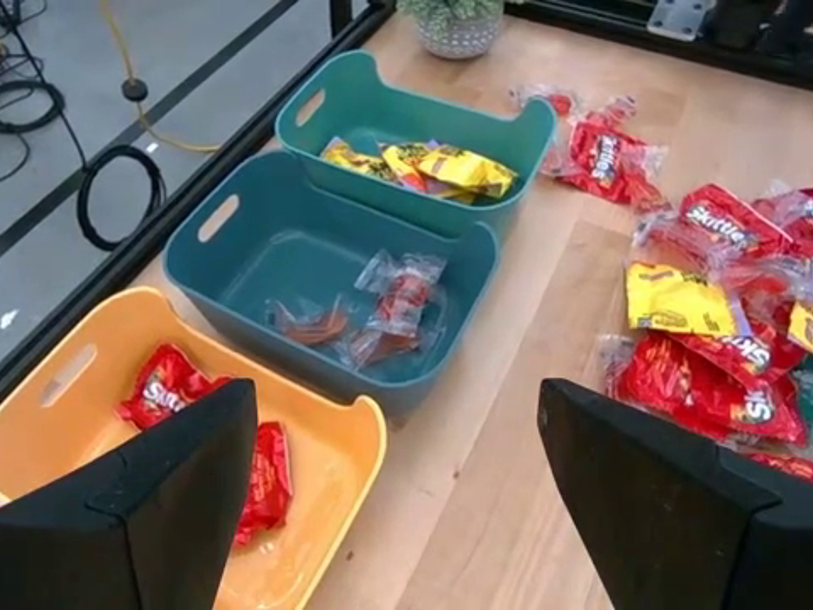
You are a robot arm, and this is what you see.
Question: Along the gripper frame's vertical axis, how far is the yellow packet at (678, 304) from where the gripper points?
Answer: down by 77 mm

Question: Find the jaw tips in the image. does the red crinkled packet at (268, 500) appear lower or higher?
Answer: lower

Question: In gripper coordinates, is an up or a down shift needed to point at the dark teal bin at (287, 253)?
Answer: down

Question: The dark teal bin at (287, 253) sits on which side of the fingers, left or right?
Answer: left

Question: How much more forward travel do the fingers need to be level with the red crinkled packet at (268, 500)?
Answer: about 180 mm

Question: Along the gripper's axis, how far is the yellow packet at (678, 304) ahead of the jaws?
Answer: about 281 mm

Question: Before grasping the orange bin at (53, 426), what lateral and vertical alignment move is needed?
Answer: left by 201 mm / down by 129 mm

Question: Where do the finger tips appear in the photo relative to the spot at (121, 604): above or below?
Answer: above

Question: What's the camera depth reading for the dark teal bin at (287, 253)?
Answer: about 459 mm

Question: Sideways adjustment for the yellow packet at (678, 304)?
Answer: right by 224 mm

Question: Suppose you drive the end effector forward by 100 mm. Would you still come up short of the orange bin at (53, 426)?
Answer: yep

